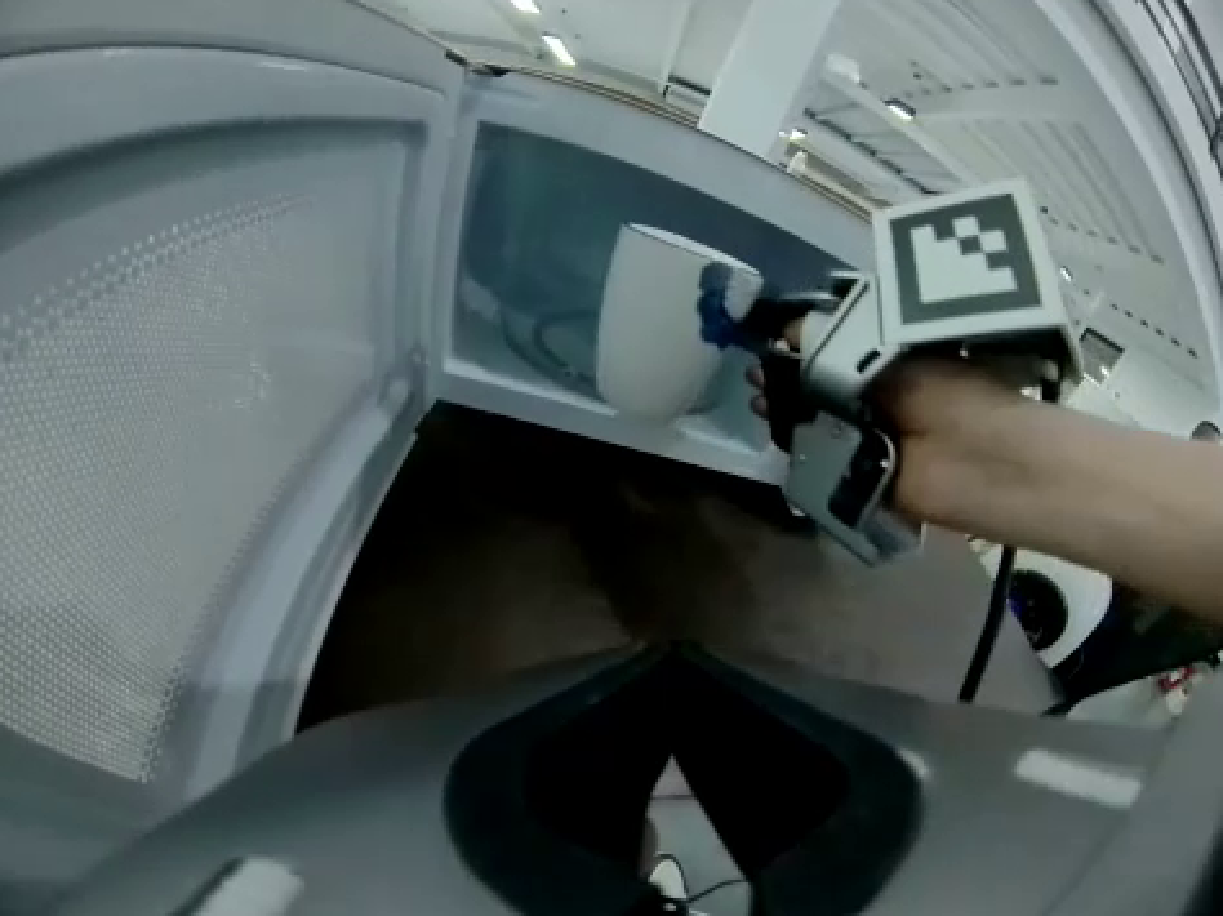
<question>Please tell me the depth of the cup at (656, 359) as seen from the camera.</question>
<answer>About 0.209m from the camera.</answer>
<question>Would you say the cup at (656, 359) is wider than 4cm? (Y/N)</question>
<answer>Y</answer>
